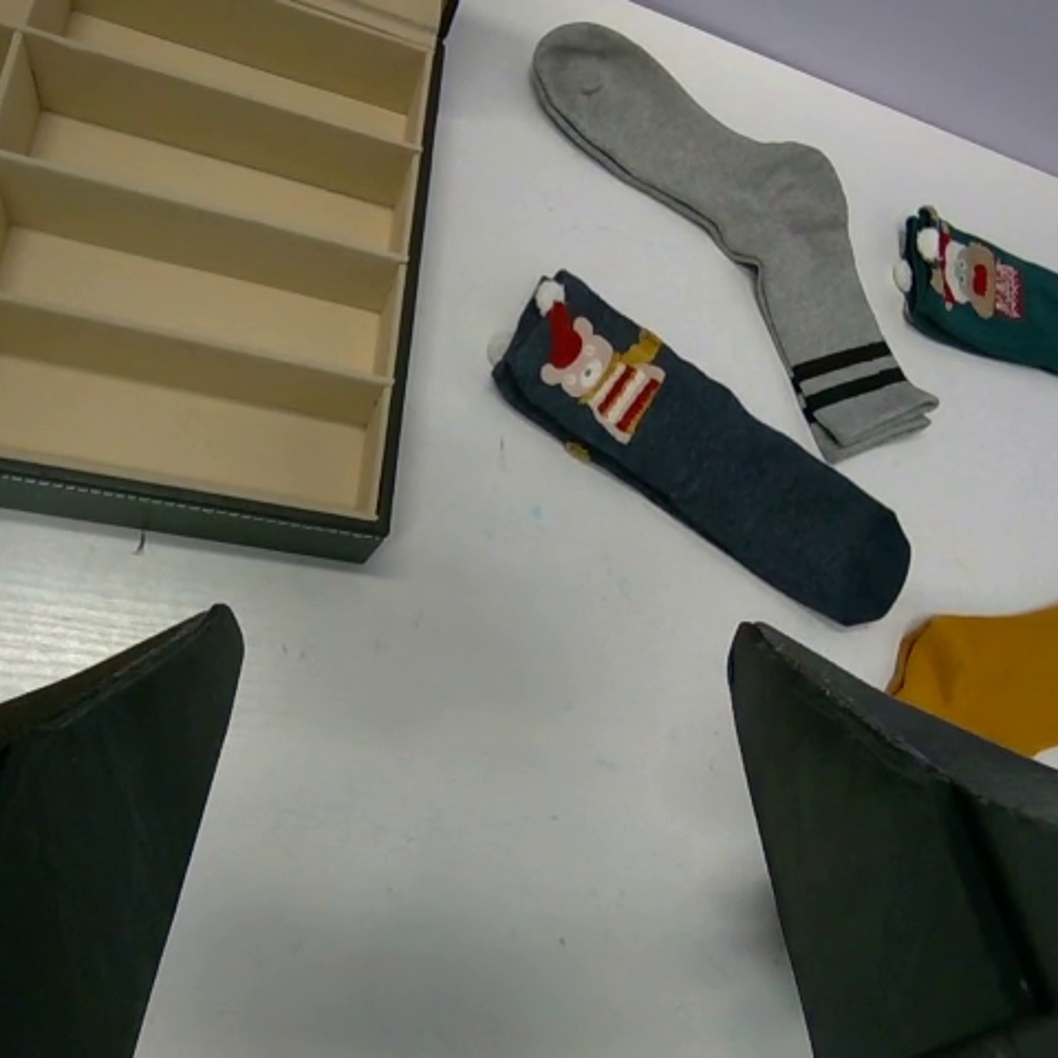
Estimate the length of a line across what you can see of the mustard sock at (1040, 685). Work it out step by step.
Physical size ≈ 7.6 cm
Edges: (1032, 614), (1047, 748)
Size in pixels = √((1047 - 1032)² + (748 - 614)²) = 135 px
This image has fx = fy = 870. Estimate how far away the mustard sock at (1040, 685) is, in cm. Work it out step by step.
Depth = focal length × physical size / size in pixels = 870 × 7.6 / 135 = 49.0 cm
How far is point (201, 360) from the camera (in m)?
0.345
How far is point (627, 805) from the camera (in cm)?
39.2
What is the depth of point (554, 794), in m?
0.381
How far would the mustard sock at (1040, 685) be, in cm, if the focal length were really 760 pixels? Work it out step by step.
Depth = focal length × physical size / size in pixels = 760 × 7.6 / 135 = 42.8 cm
